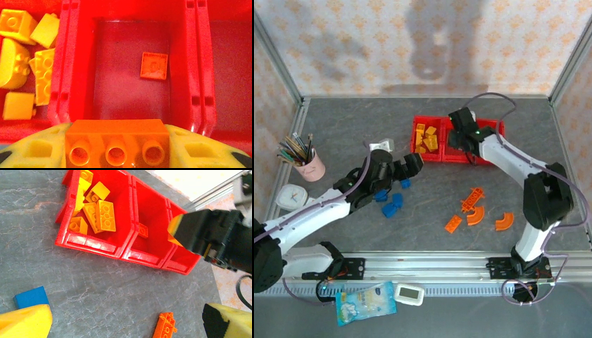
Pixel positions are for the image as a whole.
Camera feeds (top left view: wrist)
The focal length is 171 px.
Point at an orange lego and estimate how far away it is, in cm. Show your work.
Pixel: (117, 134)
Opposite edges: (65, 147), (169, 147)
Span in pixels = 169 − 65 = 104 px
Physical span ≈ 4.5 cm
Depth = focal length × physical span / span in pixels = 171 × 4.5 / 104 = 7.4 cm
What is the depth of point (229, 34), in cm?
22.5
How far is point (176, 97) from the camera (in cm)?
18.4
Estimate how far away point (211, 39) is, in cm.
22.5
